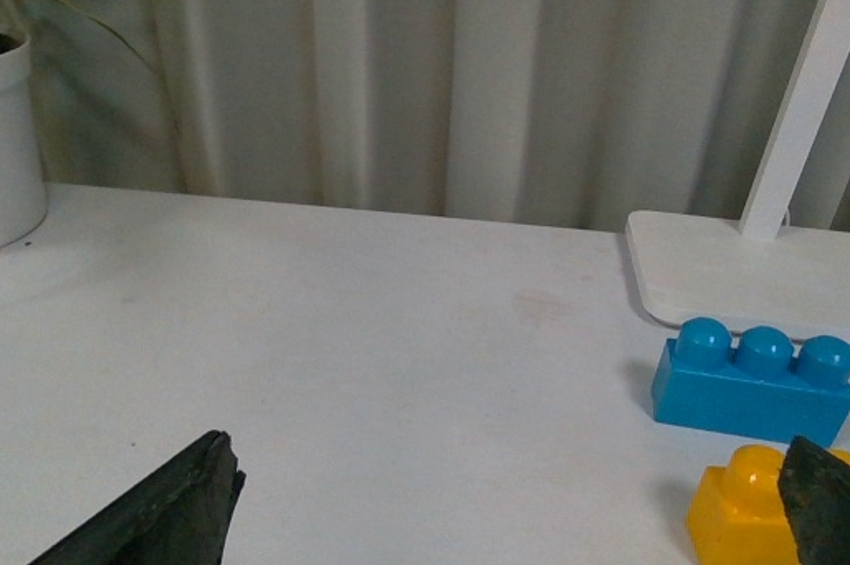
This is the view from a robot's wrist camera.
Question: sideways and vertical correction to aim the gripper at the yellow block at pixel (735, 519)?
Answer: 11.4 cm to the right, 13.9 cm down

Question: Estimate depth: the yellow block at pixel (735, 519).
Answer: 27.6 cm

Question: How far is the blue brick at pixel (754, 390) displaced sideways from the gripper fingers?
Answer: 16.2 cm to the right

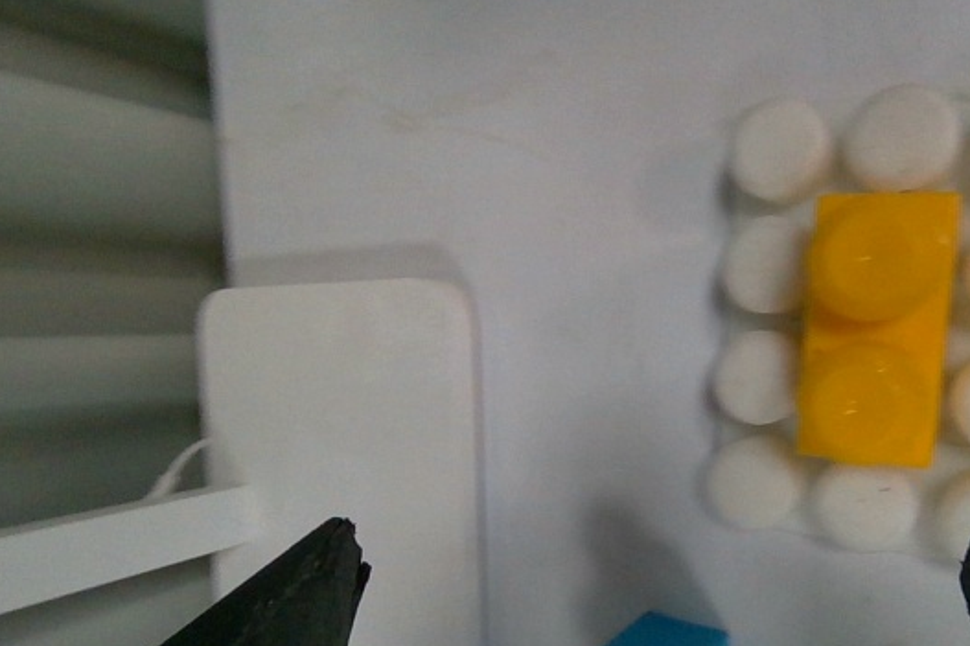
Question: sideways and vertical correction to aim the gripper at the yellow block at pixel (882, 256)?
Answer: 6.9 cm to the right, 0.6 cm up

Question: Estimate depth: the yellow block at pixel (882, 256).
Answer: 19.3 cm

